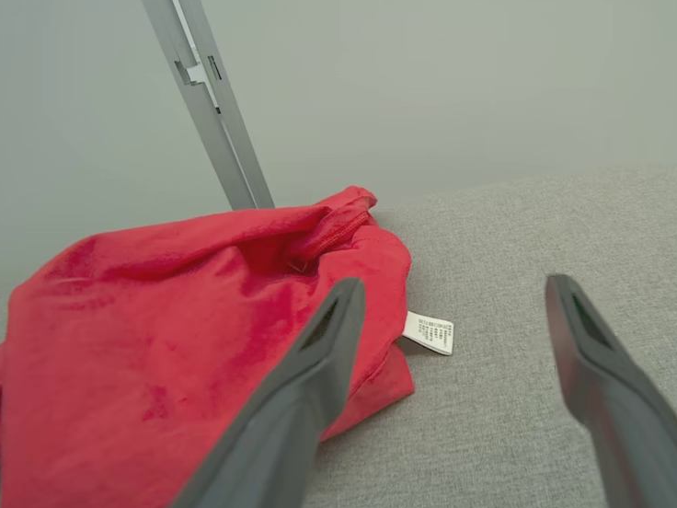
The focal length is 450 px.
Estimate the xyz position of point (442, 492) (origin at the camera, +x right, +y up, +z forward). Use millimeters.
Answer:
(47, -109, 200)

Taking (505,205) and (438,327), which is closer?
(438,327)

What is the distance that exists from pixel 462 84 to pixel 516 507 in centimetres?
67.6

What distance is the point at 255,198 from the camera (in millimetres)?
865

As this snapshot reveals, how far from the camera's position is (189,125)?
807 mm

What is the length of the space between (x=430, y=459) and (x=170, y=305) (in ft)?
0.56

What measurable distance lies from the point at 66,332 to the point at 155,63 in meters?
0.62

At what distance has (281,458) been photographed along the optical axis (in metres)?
0.07

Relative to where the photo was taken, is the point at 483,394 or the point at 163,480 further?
the point at 483,394

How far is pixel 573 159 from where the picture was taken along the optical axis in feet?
2.51

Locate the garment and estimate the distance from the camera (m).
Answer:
(172, 320), 0.274 m

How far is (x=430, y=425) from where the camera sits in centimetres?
22.9

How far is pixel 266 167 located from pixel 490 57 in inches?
16.63

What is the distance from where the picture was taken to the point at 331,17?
2.282 ft

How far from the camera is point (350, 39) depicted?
0.71m

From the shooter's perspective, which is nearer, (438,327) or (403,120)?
(438,327)

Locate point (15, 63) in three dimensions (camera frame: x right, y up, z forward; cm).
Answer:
(-48.3, 28.9, 78.2)

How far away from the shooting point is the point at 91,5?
727mm
